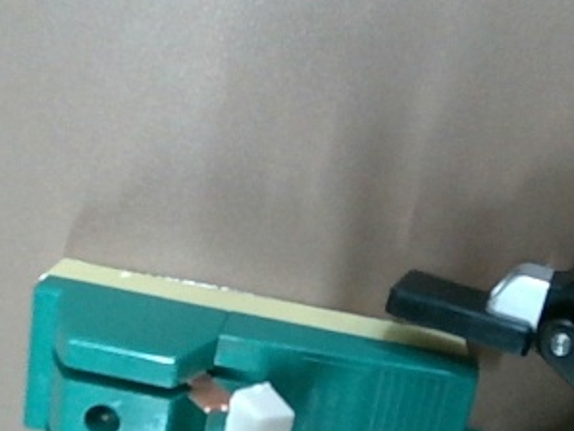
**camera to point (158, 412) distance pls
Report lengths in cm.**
17.5

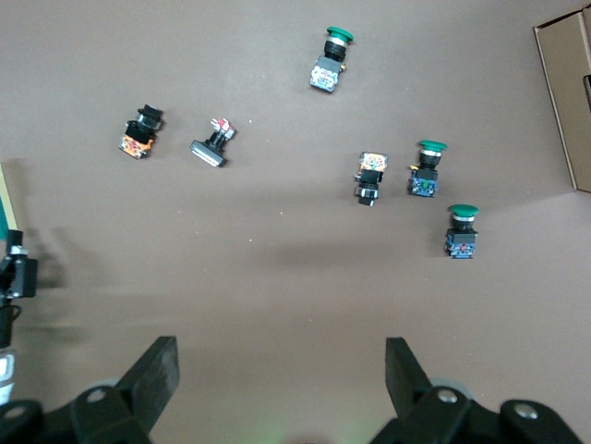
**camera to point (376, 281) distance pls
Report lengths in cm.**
57.9

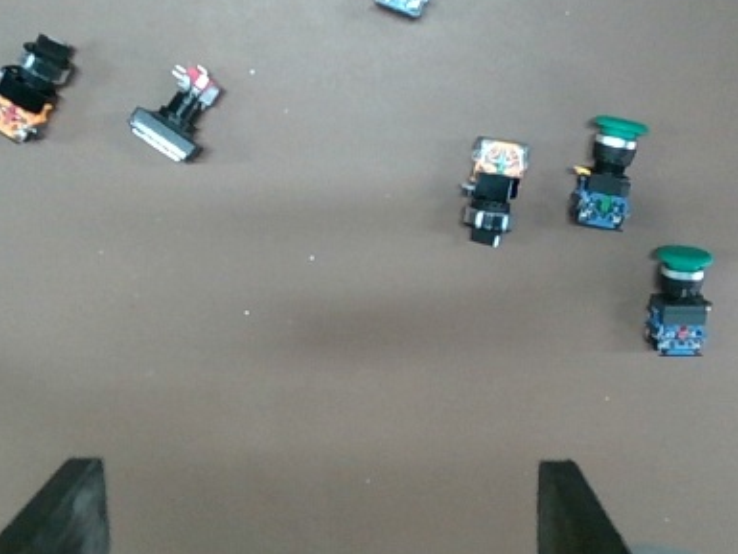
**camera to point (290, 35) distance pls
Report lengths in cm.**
52.2

